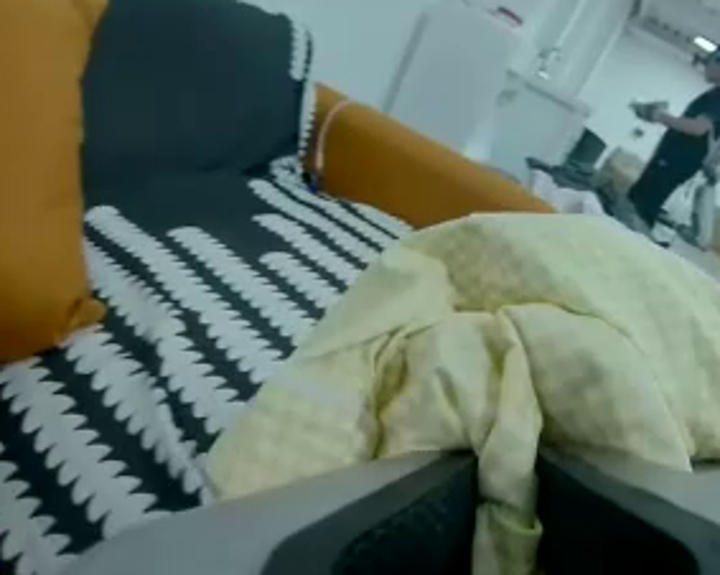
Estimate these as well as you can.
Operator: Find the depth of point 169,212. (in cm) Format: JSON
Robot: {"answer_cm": 52.9}
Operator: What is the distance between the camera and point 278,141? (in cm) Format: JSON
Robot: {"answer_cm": 71.2}
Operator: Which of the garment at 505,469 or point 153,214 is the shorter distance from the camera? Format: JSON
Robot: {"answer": "garment at 505,469"}
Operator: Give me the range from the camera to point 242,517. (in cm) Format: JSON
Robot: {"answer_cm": 7.8}
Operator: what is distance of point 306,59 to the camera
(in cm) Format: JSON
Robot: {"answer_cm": 68.5}
